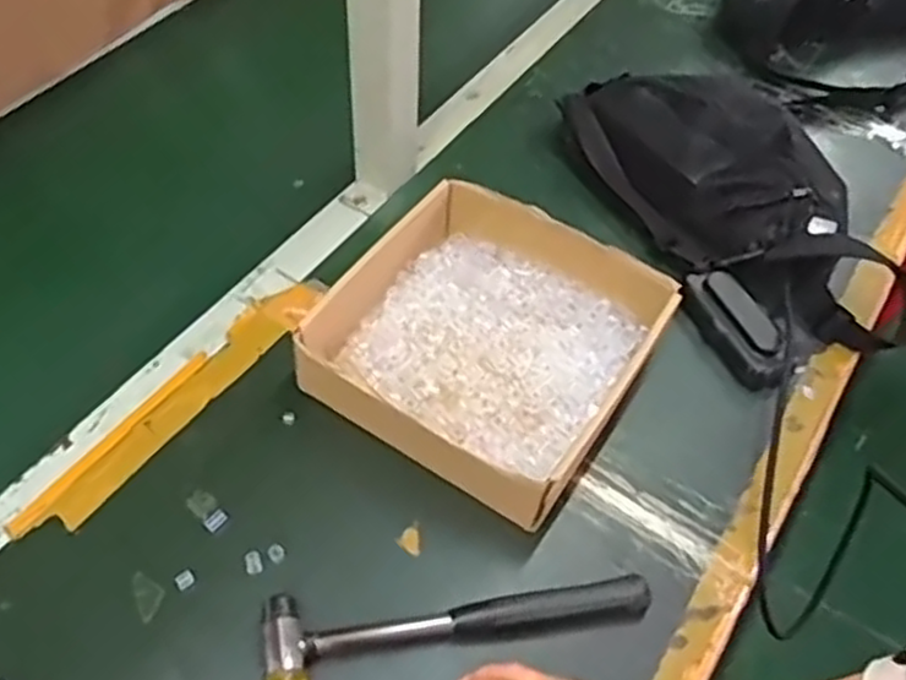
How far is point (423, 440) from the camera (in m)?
0.601
